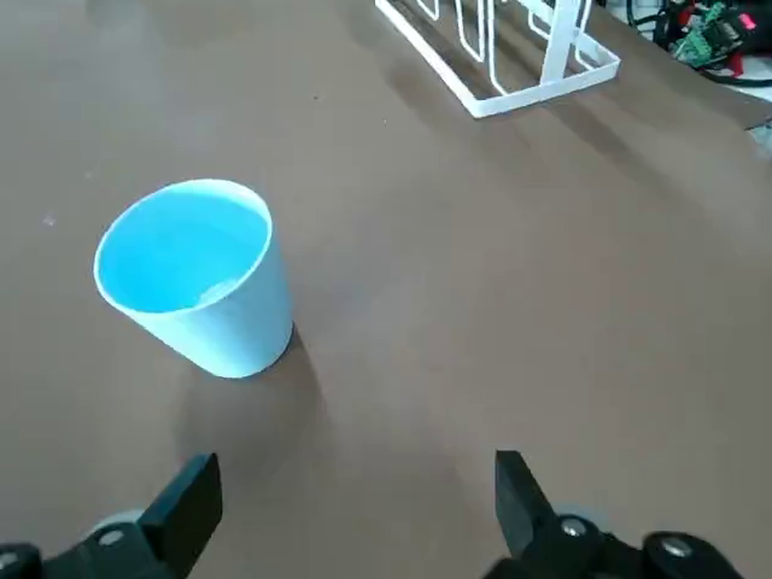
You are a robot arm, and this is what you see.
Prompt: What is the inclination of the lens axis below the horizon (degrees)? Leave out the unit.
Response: 55

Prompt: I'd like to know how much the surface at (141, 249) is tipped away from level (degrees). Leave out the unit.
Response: 84

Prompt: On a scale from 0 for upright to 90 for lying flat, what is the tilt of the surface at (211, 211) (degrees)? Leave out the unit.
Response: 4

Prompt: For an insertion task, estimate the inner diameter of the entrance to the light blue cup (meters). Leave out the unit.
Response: 0.070

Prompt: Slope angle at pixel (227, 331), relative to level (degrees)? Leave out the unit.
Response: 82

